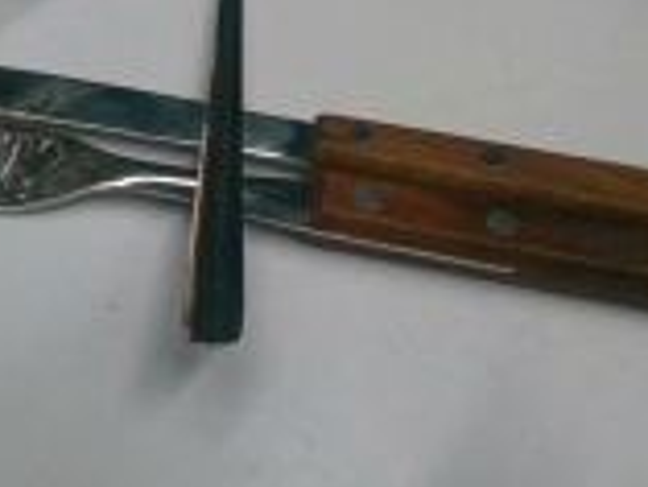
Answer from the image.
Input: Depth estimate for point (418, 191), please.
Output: 18.1 cm
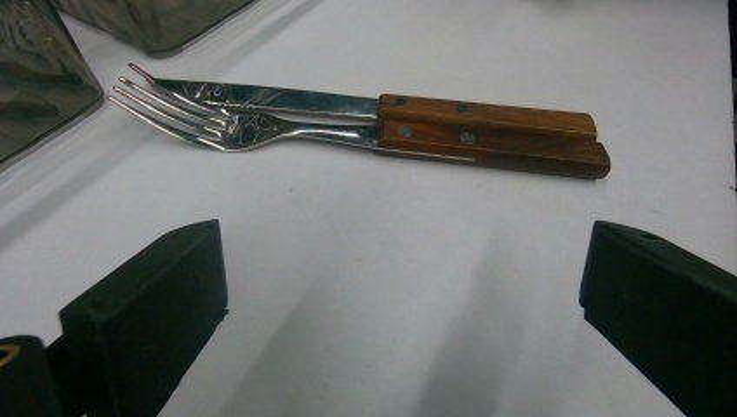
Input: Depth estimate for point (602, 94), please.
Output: 20.0 cm
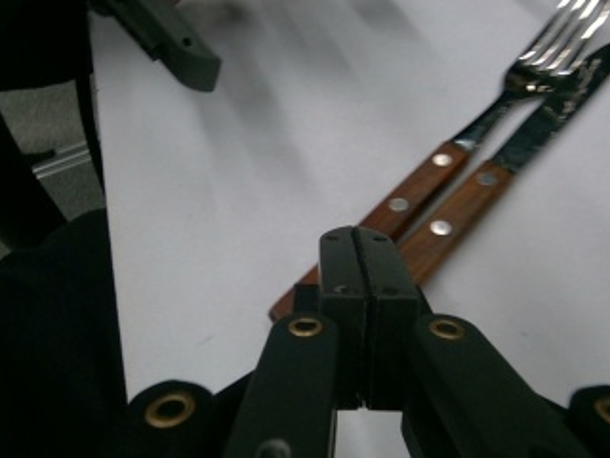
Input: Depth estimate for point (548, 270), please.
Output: 13.9 cm
